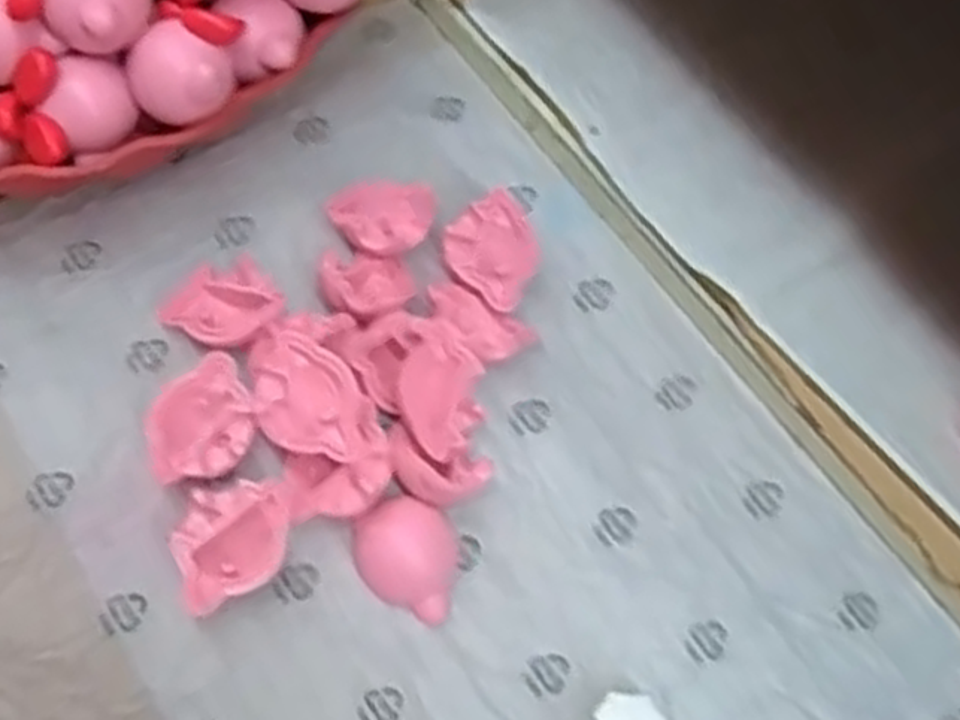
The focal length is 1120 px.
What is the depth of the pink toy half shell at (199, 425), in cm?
30.9
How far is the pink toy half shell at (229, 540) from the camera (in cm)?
29.6
